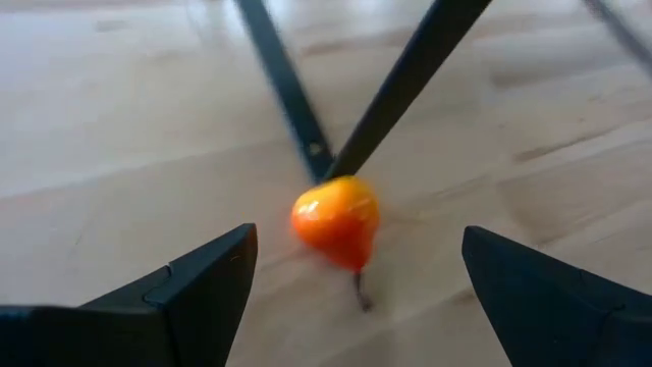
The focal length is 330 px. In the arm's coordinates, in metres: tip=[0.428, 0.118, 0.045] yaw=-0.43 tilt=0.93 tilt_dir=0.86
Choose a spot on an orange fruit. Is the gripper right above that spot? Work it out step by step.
Orange fruit: at (336, 215)
Going straight down, the gripper lands at: (351, 249)
Offset right in the picture ≈ -0.008 m
Offset up in the picture ≈ 0.008 m
Picture right, in the arm's axes = (cos(yaw), sin(yaw)) = (cos(-0.43), sin(-0.43)) = (0.909, -0.417)
Picture up, in the arm's axes = (-sin(yaw), cos(yaw)) = (0.417, 0.909)
Move = offset right * picture right + offset up * picture up = -0.008 * (0.909, -0.417) + 0.008 * (0.417, 0.909) = (-0.004, 0.011) m
New position = tip + move = (0.428, 0.118) + (-0.004, 0.011) = (0.424, 0.129) m
Distance to move = sqrt((-0.004)^2 + 0.011^2) = 0.012 m
Lined up (within 0.02 m)? 0.012 < 0.02, so yes
